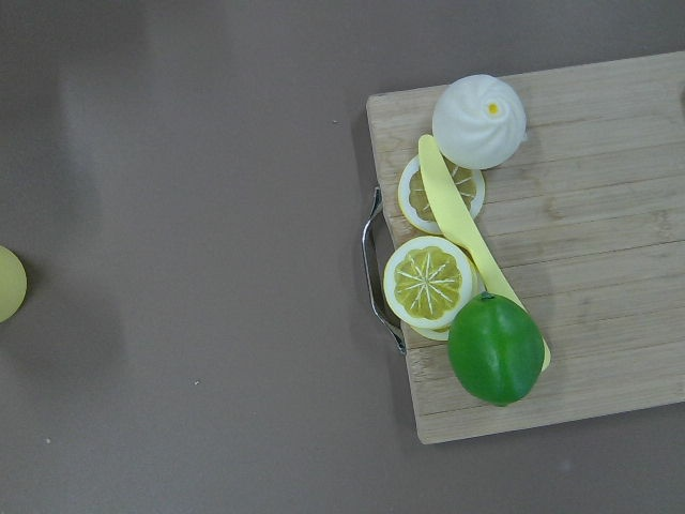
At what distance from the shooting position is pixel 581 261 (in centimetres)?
33.6

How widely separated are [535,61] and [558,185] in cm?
9.5

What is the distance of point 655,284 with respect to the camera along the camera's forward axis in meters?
0.336

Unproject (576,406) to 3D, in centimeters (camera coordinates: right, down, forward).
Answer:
(15.7, 9.9, 33.3)

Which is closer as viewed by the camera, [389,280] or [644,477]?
[389,280]

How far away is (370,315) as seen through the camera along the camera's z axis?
346 millimetres

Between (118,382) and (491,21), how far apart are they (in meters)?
0.366

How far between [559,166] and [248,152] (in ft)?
0.702

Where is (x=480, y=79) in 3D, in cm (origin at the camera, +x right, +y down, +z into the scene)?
(8.5, -11.1, 30.7)

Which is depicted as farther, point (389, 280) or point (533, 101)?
point (533, 101)

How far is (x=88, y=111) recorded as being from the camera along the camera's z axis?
1.146 ft

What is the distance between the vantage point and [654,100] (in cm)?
34.1

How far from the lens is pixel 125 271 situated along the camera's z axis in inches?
13.55

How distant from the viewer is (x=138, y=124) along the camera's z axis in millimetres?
350

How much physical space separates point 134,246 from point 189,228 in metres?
0.040

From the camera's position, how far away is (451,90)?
311 mm

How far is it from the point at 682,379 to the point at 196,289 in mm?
337

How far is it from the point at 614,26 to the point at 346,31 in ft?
0.640

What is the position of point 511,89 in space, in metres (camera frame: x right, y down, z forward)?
(0.105, -0.106, 0.309)

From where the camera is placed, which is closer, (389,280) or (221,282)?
(389,280)

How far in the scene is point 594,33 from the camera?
0.358 meters
